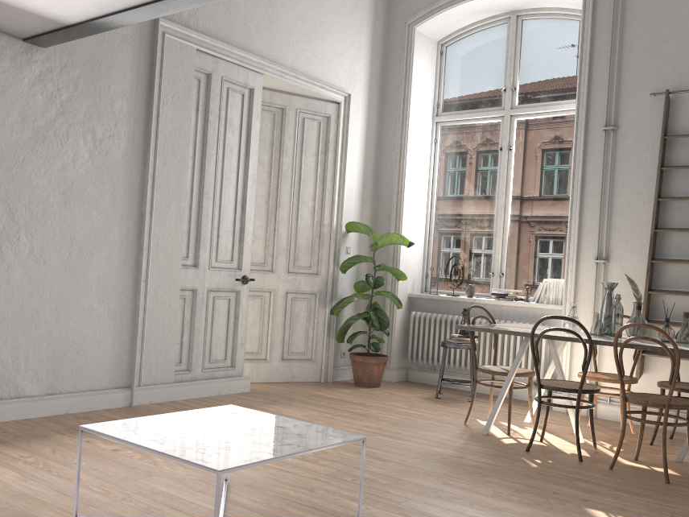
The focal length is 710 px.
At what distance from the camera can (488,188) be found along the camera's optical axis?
7.49 metres

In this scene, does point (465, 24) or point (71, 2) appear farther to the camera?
point (465, 24)

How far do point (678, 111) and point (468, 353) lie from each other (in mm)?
2882

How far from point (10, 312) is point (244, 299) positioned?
211 cm

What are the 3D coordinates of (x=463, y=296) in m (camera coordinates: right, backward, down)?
(1.26, -7.55, 0.41)

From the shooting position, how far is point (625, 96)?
6.19 meters

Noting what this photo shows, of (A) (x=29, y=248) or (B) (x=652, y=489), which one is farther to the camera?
(A) (x=29, y=248)

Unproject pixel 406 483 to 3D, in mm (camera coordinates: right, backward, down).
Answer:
(333, -3780, 1199)

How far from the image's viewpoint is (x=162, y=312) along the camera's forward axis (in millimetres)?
5577

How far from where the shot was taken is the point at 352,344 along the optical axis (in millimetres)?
7519

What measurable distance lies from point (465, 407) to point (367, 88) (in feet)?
11.3

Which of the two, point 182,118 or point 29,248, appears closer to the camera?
point 29,248

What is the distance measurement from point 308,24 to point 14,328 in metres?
3.87

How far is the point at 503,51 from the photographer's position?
7.49m

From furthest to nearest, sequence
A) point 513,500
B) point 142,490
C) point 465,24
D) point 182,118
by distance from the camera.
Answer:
point 465,24
point 182,118
point 513,500
point 142,490

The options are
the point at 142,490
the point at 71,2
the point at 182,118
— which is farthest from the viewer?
the point at 182,118

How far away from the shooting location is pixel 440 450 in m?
4.57

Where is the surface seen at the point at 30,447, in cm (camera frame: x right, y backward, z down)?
(-177, -401, 106)

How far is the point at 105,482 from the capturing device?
3.46 metres

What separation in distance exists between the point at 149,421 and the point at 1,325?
80.0 inches

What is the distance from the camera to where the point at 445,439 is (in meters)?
4.91

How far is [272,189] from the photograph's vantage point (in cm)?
690

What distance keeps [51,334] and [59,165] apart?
3.77 feet
